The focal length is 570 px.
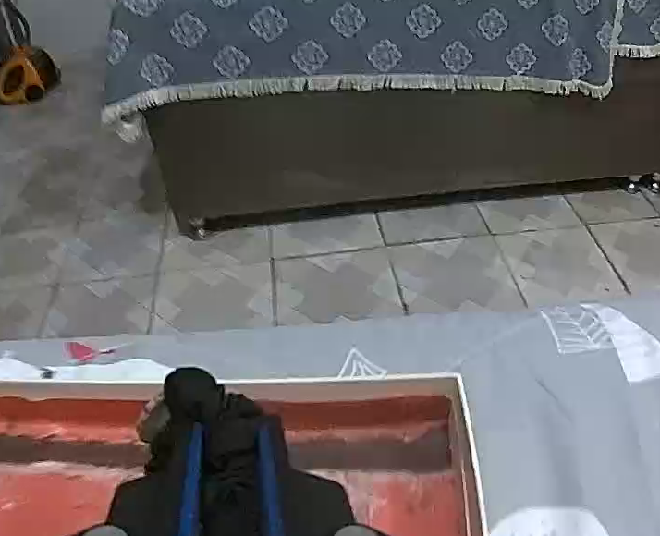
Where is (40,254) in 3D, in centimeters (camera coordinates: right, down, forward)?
(-89.0, -4.6, 160.0)

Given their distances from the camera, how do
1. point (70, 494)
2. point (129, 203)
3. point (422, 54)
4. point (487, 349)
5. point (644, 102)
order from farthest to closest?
point (129, 203) > point (644, 102) > point (422, 54) > point (487, 349) > point (70, 494)

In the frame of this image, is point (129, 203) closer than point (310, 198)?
No

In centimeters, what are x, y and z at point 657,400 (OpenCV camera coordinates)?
(16.6, 6.3, 24.4)

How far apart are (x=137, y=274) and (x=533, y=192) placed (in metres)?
1.213

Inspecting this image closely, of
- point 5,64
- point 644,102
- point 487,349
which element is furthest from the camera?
point 5,64

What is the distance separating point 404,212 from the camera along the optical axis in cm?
164.6

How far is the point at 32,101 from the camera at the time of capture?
2.608m

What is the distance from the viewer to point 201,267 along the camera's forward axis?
1.511 meters

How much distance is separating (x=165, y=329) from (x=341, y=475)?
117.9 cm

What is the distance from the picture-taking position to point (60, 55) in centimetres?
297.1

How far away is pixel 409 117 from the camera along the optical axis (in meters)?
1.418

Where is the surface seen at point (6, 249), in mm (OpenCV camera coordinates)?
(-1040, -65, 1630)

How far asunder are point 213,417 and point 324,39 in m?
1.254

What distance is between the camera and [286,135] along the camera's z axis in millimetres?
1412

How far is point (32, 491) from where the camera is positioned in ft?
0.746

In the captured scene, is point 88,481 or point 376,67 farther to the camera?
point 376,67

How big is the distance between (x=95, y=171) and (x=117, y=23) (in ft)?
3.027

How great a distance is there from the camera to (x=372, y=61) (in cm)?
128.8

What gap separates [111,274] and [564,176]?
4.433ft

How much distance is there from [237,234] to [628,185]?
1294 millimetres

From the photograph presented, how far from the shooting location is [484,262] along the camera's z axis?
4.836ft

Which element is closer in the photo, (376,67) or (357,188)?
(376,67)
